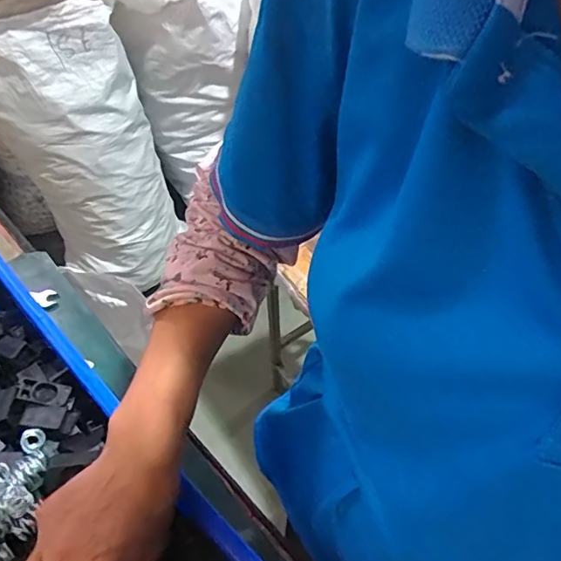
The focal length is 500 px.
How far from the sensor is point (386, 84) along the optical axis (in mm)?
179

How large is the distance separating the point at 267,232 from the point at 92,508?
199 mm

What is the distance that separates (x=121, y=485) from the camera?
0.30 metres

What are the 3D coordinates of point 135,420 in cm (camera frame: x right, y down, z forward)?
(-9.5, 9.2, 32.5)

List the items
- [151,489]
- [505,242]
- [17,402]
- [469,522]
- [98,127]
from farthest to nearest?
[98,127] → [17,402] → [151,489] → [469,522] → [505,242]

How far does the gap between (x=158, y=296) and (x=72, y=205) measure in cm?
96.6

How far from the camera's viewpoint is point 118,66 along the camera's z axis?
112.9cm

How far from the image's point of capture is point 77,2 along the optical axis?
910 mm

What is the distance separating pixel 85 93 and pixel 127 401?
3.044 feet

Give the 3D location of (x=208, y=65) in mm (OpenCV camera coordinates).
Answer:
(-188, -565, 1303)

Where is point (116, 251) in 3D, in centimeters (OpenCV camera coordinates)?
(-45.0, -7.9, 136.1)

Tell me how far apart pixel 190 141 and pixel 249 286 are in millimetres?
1279

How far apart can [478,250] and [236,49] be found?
128.5 centimetres

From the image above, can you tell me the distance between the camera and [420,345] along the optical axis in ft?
0.64

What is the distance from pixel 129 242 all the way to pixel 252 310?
1.10m

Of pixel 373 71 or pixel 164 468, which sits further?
pixel 164 468

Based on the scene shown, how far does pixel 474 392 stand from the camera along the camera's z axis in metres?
0.18

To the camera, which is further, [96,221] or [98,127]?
[96,221]

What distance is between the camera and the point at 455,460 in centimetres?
20.6

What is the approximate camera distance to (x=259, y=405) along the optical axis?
4.563 ft

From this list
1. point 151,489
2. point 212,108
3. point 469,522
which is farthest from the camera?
point 212,108

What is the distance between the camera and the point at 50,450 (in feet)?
1.37

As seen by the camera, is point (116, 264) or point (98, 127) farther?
point (116, 264)
